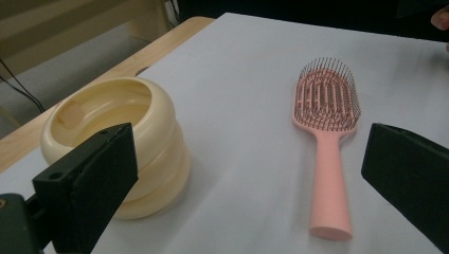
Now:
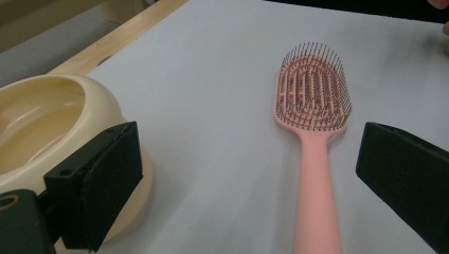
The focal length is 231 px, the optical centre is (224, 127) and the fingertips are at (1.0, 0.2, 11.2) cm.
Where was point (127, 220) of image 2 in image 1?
[168, 199]
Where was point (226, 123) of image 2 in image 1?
[250, 124]
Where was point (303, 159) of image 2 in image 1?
[317, 155]
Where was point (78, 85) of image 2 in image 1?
[144, 85]
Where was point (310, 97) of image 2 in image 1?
[324, 104]
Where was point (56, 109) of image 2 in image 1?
[119, 105]
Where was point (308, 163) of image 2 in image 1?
[323, 156]
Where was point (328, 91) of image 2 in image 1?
[340, 98]
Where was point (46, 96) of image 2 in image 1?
[113, 95]
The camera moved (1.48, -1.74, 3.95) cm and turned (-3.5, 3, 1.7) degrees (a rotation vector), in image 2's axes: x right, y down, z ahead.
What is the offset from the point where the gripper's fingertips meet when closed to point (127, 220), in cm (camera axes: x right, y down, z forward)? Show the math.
Same point in image 1: (168, 199)
Lens distortion: small
With the camera's turn undone = (168, 199) rotated by (3.5, -3, -1.7) degrees = (158, 186)
Shift in y = 186 - 220 = -34 px
Pixels from centre = 186 - 127 = 59 px
Depth = (focal length · move down - pixels from centre · move ahead) / shift = (231 · (-1.74) - 59 · 3.95) / (-34) = (-401.94 - 233.05) / (-34) = -634.99 / (-34) = 18.7 cm
Right of the camera ≈ -7.9 cm
Down from the camera ≈ 7.7 cm
From the fingertips = (right, down, depth) - fingertips = (-7.9, 7.7, 18.7) - (1.0, 0.2, 11.2) = (-8.9, 7.5, 7.5) cm
If I closed now, would that point be between the fingertips? no
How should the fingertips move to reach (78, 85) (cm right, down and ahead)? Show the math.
Same point in image 1: (144, 85)
Lens distortion: small
With the camera's turn undone = (144, 85) rotated by (3.5, -3, -1.7) degrees = (128, 72)
Shift in x = 128 - 78 = 50 px
Pixels from centre = 128 - 224 = -96 px
Depth = (focal length · move right - pixels from centre · move ahead) / shift = (231 · 1.48 - (-96) · 3.95) / 50 = (341.88 - (-379.2)) / 50 = 721.08 / 50 = 14.4 cm
Right of the camera = (x - centre x) · depth / focal length = (78 - 224) · 14.4 / 231 = -9.1 cm
Down from the camera = (y - centre y) · depth / focal length = (85 - 127) · 14.4 / 231 = -2.6 cm
From the fingertips = (right, down, depth) - fingertips = (-9.1, -2.6, 14.4) - (1.0, 0.2, 11.2) = (-10.1, -2.8, 3.2) cm
If I closed now, would that point be between the fingertips? no
